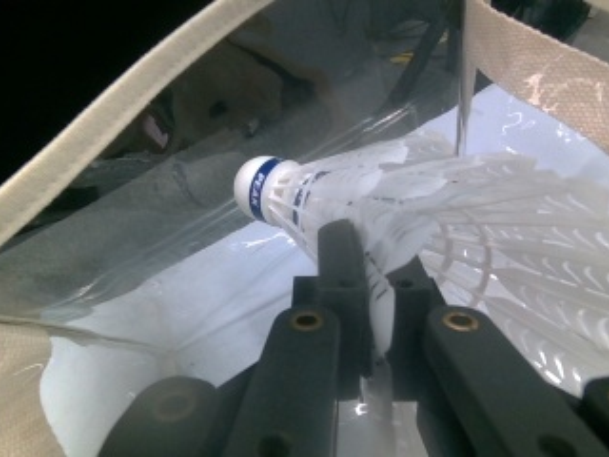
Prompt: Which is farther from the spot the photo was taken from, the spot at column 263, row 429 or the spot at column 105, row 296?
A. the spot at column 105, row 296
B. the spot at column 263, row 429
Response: A. the spot at column 105, row 296

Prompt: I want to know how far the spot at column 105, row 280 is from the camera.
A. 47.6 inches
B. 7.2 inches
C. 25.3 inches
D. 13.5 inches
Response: D. 13.5 inches

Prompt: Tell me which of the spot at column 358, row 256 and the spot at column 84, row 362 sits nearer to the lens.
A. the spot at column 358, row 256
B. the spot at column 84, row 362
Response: A. the spot at column 358, row 256

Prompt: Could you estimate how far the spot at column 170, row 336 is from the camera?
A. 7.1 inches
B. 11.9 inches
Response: B. 11.9 inches

